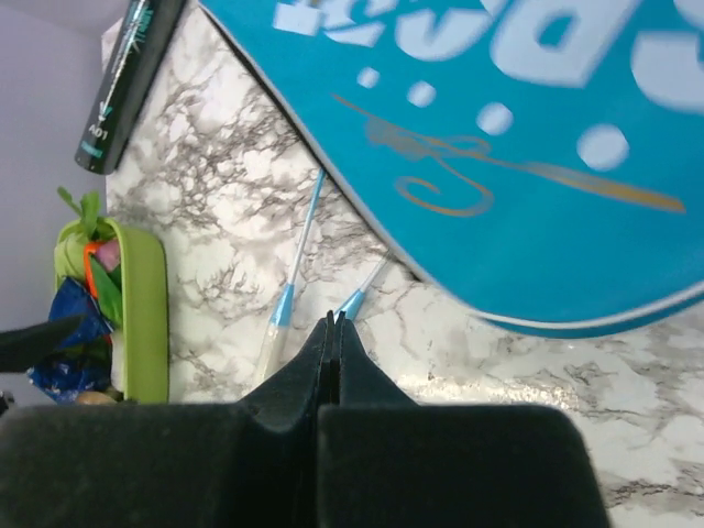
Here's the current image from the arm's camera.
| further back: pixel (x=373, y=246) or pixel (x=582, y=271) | Pixel (x=373, y=246). |
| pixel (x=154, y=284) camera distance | 0.67 m. |
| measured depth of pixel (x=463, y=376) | 0.39 m. |
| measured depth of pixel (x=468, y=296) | 0.26 m. |
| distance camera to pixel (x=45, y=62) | 0.80 m. |
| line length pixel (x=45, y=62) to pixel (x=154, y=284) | 0.50 m. |
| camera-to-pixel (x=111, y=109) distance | 0.71 m. |
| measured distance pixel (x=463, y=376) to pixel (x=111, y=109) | 0.70 m. |
